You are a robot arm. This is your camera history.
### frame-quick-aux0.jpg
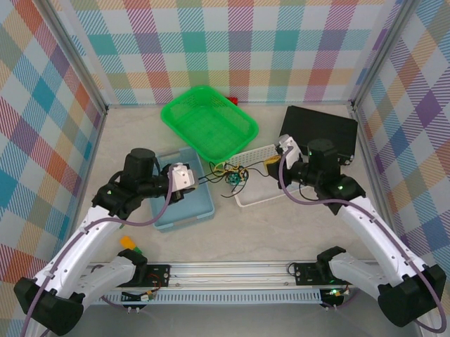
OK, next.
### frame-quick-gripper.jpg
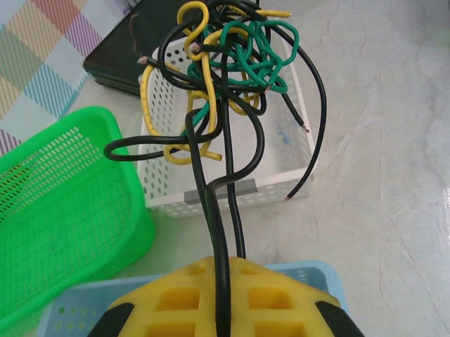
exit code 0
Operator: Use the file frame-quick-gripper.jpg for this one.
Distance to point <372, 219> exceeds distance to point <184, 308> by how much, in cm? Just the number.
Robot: 23.5
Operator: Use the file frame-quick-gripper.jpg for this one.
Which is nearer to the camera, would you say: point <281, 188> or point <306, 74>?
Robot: point <281, 188>
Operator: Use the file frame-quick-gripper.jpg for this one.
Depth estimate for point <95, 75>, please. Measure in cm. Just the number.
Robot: 56.7
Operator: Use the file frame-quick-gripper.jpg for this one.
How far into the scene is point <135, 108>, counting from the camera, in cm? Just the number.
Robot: 54.1
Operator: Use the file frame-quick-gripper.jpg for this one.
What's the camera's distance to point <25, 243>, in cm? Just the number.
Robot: 45.3
